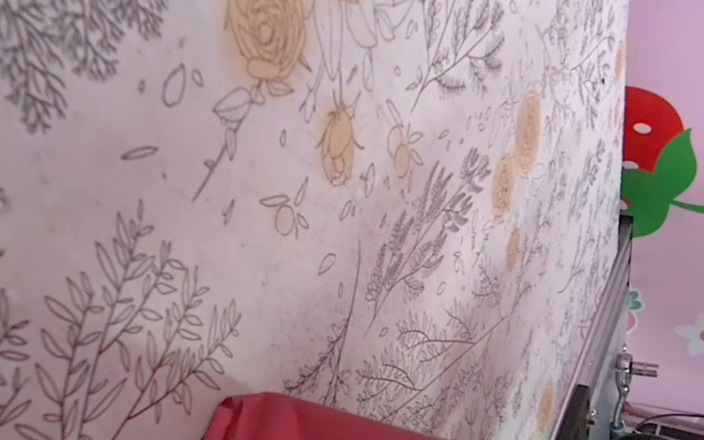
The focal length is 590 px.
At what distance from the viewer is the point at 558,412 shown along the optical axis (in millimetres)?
461

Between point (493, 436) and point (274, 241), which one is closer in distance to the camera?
point (274, 241)

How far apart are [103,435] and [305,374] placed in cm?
6.7

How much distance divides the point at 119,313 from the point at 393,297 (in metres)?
0.113

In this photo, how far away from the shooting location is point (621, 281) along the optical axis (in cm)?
62.9

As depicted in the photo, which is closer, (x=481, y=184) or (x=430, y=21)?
(x=430, y=21)

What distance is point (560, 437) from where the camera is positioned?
1.524 ft

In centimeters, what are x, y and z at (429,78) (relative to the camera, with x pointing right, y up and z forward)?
(2.6, 4.4, 21.8)

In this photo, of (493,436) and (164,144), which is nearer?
(164,144)

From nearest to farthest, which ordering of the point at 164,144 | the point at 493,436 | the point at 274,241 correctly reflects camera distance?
1. the point at 164,144
2. the point at 274,241
3. the point at 493,436

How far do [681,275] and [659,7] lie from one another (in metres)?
0.265

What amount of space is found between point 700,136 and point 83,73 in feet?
1.975

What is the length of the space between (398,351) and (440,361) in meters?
0.043

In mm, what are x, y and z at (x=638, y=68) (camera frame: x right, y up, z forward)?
(260, 123, 580)

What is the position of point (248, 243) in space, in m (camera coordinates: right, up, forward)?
(-0.025, -0.006, 0.144)

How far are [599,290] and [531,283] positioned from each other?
23.3 centimetres

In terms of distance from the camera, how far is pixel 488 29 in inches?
10.30

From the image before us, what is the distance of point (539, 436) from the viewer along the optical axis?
420 mm

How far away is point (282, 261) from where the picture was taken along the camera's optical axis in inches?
6.12

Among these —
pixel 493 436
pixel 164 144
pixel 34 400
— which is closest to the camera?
pixel 34 400

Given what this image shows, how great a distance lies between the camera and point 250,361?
147 millimetres

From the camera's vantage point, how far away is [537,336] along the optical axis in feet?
1.255

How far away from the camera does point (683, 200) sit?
61.7 centimetres
